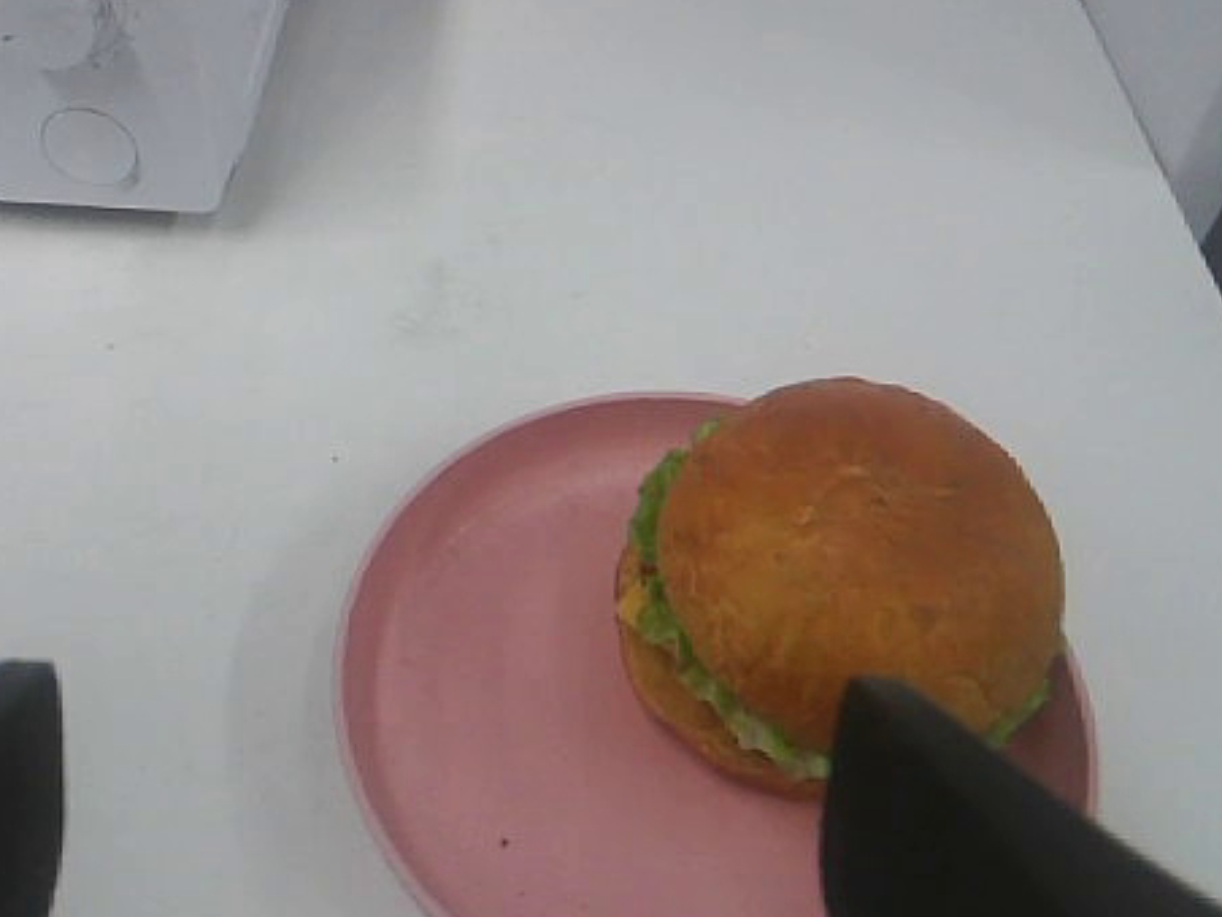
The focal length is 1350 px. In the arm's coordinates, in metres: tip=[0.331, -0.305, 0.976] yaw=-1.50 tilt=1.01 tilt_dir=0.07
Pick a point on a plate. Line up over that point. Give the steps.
Plate: at (487, 737)
Spot straight below the gripper: below the image
Offset right in the image ≈ 0.014 m
Offset up in the image ≈ 0.111 m
Image right, in the arm's axes = (cos(yaw), sin(yaw)) = (cos(-1.50), sin(-1.50)) = (0.071, -0.997)
Image up, in the arm's axes = (-sin(yaw), cos(yaw)) = (0.997, 0.071)
Move = offset right × image right + offset up × image up = 0.014 × (0.071, -0.997) + 0.111 × (0.997, 0.071) = (0.112, -0.006) m
Target = tip + move = (0.331, -0.305) + (0.112, -0.006) = (0.443, -0.311) m
Length of the move = √(0.112² + (-0.006)²) = 0.112 m
Lined up already (within 0.02 m)? 0.112 ≥ 0.02, so no
